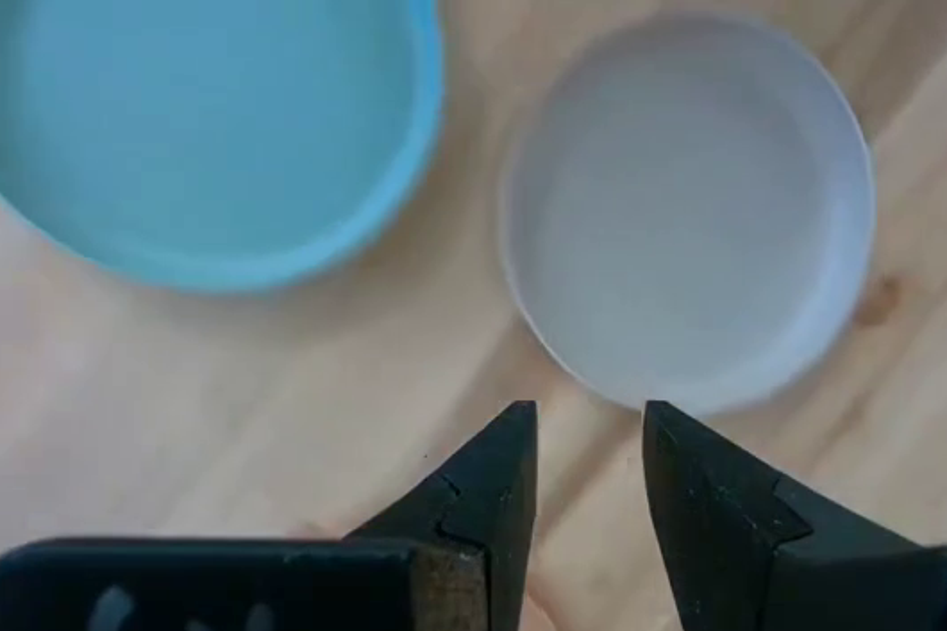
(1) How far is the white plate at (690, 186) beyond where the jaws currently end, along the gripper axis? Measure in mm.
Solution: 198 millimetres
(2) The light blue plate at (206, 131), relative to the gripper: left side or right side?
Solution: Left
(3) wrist view, how much up or down to line the jaws with the white plate at (690, 186)? Measure in mm.
Solution: 22 millimetres up
(4) Compute the lateral displacement of the white plate at (690, 186) from the center of the fingertips. Measure in mm.
Solution: 62 millimetres right
(5) Should the gripper go up or down in the onboard camera view so it's aimed squarely at the light blue plate at (206, 131)?
Solution: Up
(6) how far ahead of the gripper tips is the light blue plate at (206, 131) along its axis
Measure in mm.
Solution: 159 millimetres
